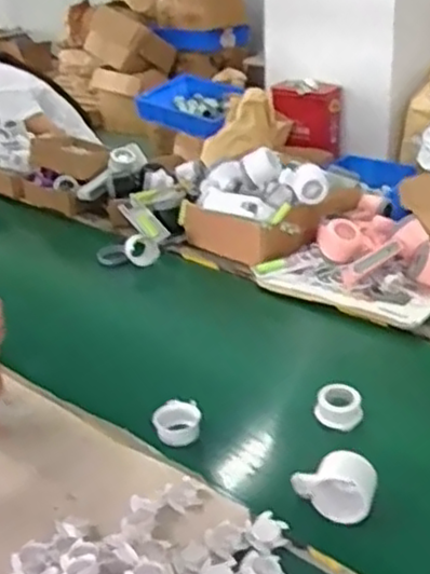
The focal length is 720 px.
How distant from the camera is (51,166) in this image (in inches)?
70.05

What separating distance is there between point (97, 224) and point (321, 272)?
2.012ft

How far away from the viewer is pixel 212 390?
1.421 meters

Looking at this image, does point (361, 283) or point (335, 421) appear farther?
point (361, 283)

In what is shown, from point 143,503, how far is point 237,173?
31.73 inches

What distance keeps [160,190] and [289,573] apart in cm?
96.8

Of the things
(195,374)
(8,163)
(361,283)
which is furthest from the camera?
(8,163)

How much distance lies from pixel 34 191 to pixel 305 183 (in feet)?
2.396

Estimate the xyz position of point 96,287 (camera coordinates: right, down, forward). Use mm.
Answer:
(-320, 2, 1966)

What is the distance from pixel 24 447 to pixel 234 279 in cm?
56.9

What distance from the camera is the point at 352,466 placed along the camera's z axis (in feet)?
2.420

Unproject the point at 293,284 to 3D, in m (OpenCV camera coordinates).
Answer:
(0.134, -0.004, 1.225)

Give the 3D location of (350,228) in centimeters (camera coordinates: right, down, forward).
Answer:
(23.4, -10.1, 123.7)

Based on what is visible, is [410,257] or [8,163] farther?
[8,163]

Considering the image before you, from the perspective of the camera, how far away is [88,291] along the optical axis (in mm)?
2020

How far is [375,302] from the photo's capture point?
3.727 ft

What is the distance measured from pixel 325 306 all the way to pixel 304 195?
22.4 cm

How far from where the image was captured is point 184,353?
4.847 feet

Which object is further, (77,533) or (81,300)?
(81,300)

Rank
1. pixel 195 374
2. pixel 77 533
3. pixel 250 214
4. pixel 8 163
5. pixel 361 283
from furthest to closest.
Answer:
pixel 8 163 > pixel 195 374 > pixel 250 214 > pixel 361 283 > pixel 77 533

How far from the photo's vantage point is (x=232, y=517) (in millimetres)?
730

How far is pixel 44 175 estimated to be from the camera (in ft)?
5.815

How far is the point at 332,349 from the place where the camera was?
1.255m
